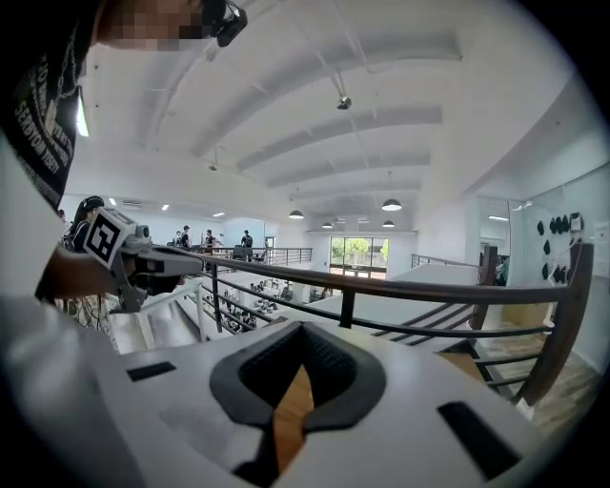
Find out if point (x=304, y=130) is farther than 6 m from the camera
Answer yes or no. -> no
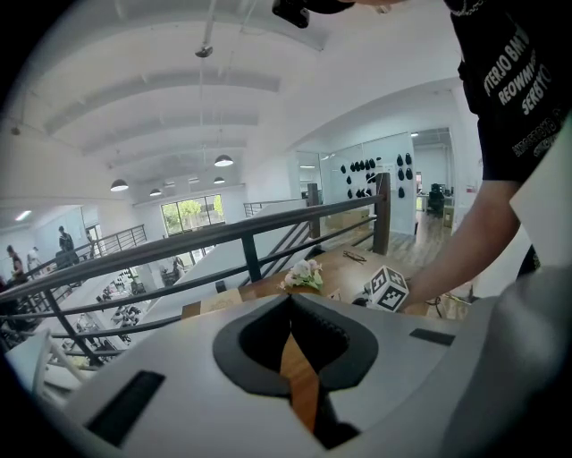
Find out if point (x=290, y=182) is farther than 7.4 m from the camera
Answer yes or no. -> no
